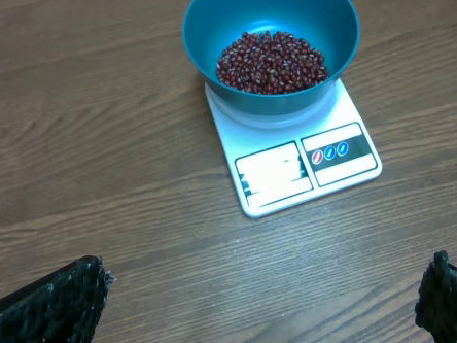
Q1. From the wrist camera view, is the bowl seen at (252, 2) on the gripper's left side?
A1. yep

Q2. From the wrist camera view, is the scale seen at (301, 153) on the gripper's left side?
A2. nope

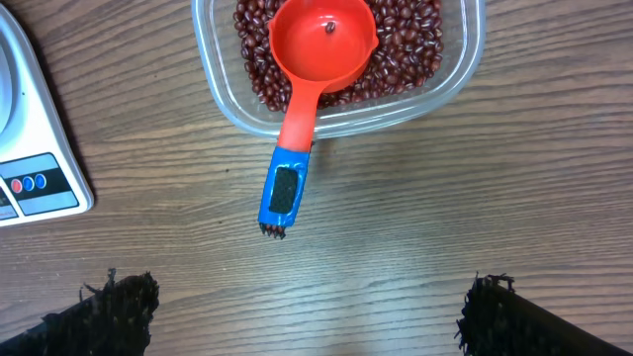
Q3. From the wrist camera view, is the bowl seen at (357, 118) on the gripper's left side?
A3. nope

Q4. From the wrist camera view, is the scale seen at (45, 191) on the gripper's left side?
A4. yep

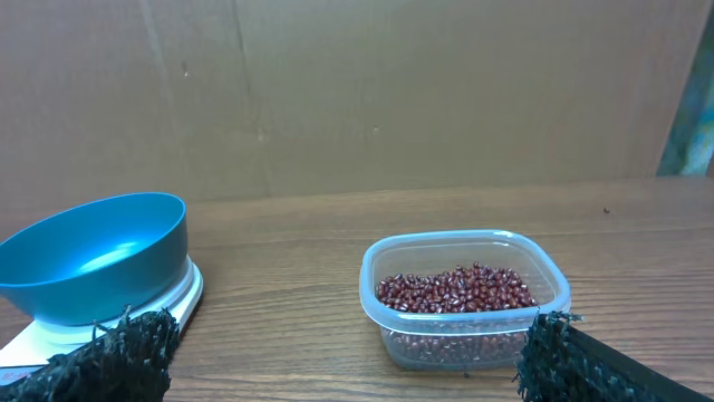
Q5. From the wrist camera view, is the blue bowl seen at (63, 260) on the gripper's left side?
A5. yep

Q6. From the wrist camera view, is the white scale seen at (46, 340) on the gripper's left side?
A6. yep

